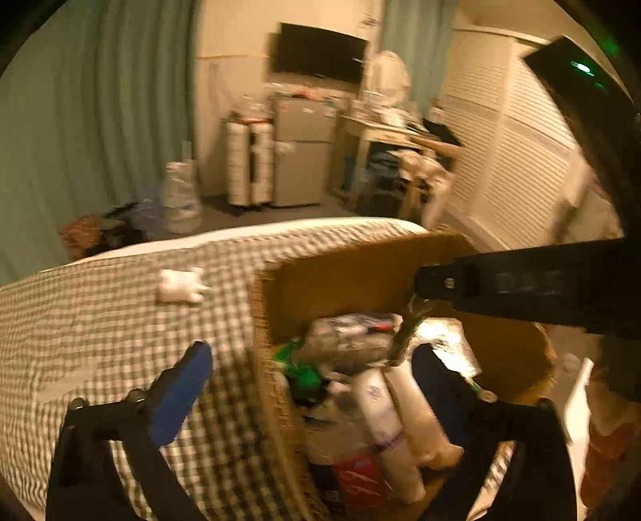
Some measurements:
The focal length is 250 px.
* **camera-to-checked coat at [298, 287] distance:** Checked coat not found.
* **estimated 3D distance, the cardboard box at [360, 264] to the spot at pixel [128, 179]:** 1982 mm.
